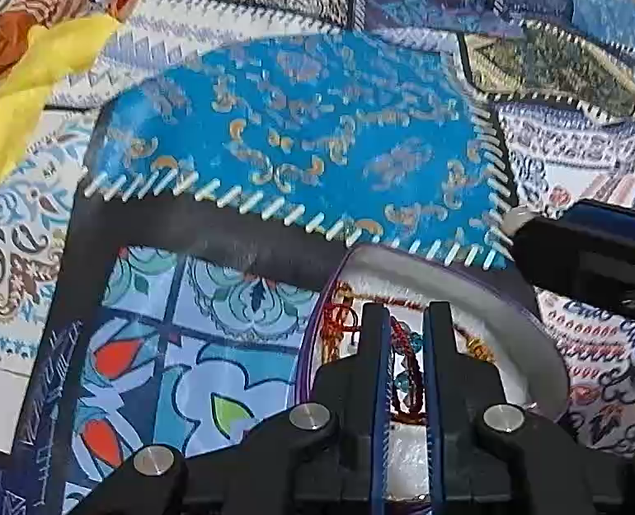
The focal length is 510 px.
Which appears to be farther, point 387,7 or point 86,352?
point 387,7

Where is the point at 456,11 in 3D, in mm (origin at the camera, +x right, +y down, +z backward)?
(168, -310, -566)

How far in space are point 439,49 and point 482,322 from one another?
314mm

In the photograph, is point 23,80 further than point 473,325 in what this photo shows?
Yes

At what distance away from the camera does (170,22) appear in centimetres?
44.6

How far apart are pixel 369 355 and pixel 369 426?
2.1cm

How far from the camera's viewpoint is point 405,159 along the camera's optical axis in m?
0.27

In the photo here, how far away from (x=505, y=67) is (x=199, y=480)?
0.43m

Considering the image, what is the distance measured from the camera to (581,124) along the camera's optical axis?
1.037ft

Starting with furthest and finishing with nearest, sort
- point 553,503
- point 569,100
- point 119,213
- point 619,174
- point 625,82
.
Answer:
point 625,82, point 569,100, point 619,174, point 119,213, point 553,503

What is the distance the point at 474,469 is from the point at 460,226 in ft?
0.63

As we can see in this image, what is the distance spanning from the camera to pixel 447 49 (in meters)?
0.42

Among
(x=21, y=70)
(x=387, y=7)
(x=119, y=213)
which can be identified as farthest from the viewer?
(x=387, y=7)

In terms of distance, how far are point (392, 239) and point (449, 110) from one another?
12.3 centimetres

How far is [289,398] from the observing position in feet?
0.60

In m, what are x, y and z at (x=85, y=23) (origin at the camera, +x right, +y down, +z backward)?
(-0.238, -0.216, -0.422)

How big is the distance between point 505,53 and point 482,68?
0.04m

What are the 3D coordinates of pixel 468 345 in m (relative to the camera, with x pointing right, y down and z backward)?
(0.055, 0.033, -0.179)

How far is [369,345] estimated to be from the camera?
10.8cm

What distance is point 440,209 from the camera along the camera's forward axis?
0.837 ft

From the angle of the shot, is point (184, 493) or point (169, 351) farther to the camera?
point (169, 351)

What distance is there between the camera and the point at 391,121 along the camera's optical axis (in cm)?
28.1

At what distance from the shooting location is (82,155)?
0.730 ft
